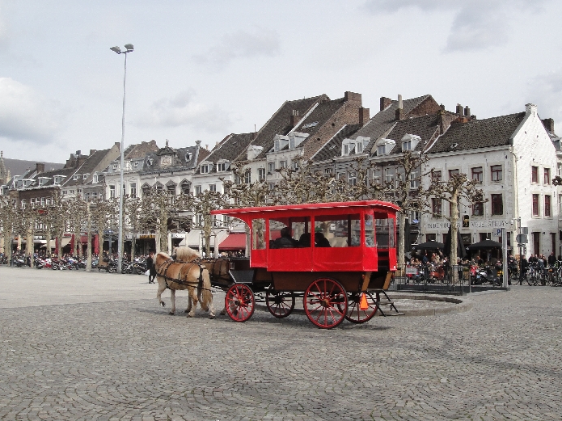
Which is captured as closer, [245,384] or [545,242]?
[245,384]

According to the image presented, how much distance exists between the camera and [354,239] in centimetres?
1394

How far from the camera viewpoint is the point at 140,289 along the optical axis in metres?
28.5

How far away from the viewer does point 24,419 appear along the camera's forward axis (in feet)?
22.0

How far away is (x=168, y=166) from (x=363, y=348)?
67.2 meters

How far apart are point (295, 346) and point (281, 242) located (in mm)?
3547

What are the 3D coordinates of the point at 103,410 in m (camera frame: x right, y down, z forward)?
(-1.91, 2.15, 7.12)

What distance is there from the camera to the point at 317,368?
950 cm

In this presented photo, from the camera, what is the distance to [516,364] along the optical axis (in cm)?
994

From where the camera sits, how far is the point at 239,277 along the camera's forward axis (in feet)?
50.4

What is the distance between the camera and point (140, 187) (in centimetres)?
7838

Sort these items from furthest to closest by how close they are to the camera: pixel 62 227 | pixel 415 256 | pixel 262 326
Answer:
1. pixel 62 227
2. pixel 415 256
3. pixel 262 326

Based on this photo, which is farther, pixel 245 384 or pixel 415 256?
pixel 415 256

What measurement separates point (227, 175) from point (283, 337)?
191 ft

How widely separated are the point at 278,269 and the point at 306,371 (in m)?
5.40

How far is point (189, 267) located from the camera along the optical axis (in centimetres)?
1592

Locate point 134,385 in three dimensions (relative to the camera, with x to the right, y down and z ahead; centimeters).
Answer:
(-183, 219, 828)

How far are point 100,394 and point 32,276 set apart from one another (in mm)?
36380

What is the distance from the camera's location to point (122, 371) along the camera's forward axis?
9.19m

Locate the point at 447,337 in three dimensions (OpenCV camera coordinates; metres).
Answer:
(3.26, 2.49, 12.90)

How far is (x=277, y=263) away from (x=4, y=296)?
13.1m

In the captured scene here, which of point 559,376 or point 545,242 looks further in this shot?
point 545,242

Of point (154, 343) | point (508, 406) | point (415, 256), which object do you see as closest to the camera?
point (508, 406)
